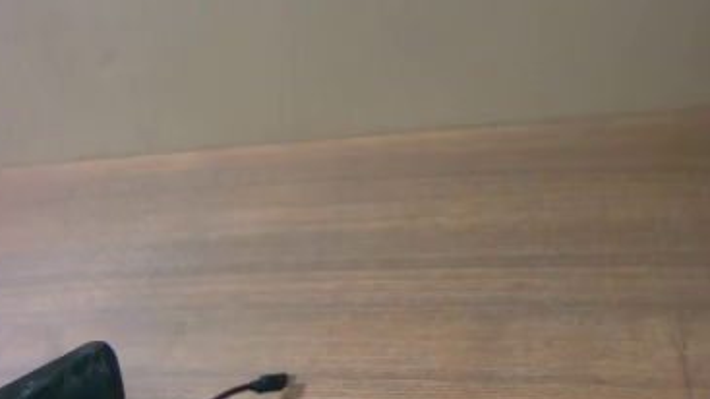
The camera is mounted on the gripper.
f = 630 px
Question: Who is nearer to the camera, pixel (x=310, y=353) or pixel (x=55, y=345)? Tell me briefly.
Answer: Of pixel (x=310, y=353) and pixel (x=55, y=345), the one in front from the camera's view is pixel (x=310, y=353).

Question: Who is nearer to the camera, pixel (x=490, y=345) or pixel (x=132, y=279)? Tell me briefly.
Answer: Of pixel (x=490, y=345) and pixel (x=132, y=279), the one in front from the camera's view is pixel (x=490, y=345).

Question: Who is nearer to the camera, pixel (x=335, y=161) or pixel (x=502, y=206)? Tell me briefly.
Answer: Of pixel (x=335, y=161) and pixel (x=502, y=206), the one in front from the camera's view is pixel (x=502, y=206).

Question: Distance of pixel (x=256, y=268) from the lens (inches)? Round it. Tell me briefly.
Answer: The distance from the camera to pixel (x=256, y=268) is 19 inches.

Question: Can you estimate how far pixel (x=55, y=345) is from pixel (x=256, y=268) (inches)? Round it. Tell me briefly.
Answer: Going straight from pixel (x=256, y=268) to pixel (x=55, y=345) covers 5 inches.

